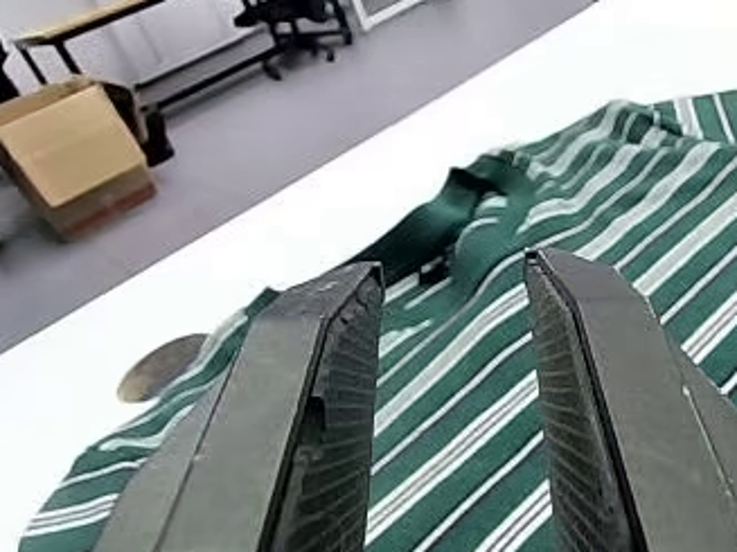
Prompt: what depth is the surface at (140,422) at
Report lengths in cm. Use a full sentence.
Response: The depth at the surface at (140,422) is 35.2 cm.

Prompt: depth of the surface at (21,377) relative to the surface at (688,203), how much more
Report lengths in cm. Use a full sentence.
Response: The camera's distance to the surface at (21,377) is greater than its distance to the surface at (688,203) by 12.1 cm.

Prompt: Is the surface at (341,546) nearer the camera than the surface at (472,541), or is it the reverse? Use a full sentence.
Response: Comparing the surface at (341,546) and the surface at (472,541), the smaller distance from the camera belongs to the surface at (341,546).

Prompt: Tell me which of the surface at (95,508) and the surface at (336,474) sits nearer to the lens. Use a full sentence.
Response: The surface at (95,508) and the surface at (336,474) differ in depth, and the closer of them is the surface at (336,474).

